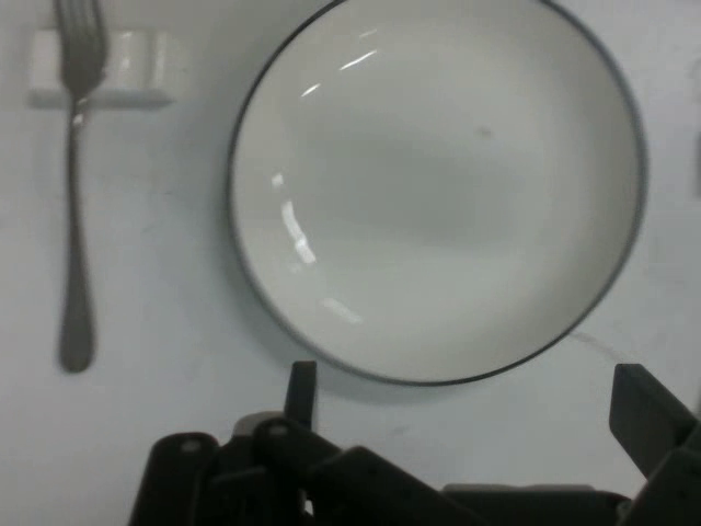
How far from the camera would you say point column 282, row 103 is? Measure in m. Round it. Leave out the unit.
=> 0.32
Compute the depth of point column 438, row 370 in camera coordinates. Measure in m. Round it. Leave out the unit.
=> 0.30
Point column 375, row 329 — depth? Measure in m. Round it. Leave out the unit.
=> 0.31
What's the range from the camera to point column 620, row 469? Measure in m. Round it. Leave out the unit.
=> 0.30
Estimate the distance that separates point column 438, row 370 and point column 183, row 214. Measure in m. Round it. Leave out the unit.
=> 0.15
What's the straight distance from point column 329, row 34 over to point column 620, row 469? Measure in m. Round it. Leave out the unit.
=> 0.24
